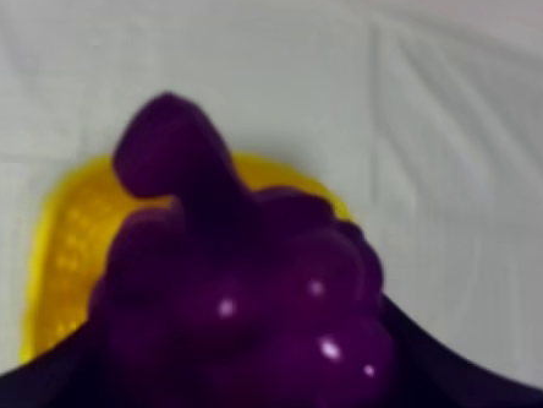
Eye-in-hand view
Does the basket at (67, 249) appear closer to the camera than the spot at pixel (469, 251) in this picture? True or false?
True.

How far away does the spot at pixel (438, 246) sit from the point where this was shot, in millimetres?
393

Along the viewing direction, how far away is the spot at pixel (314, 131), in millimetres?
381

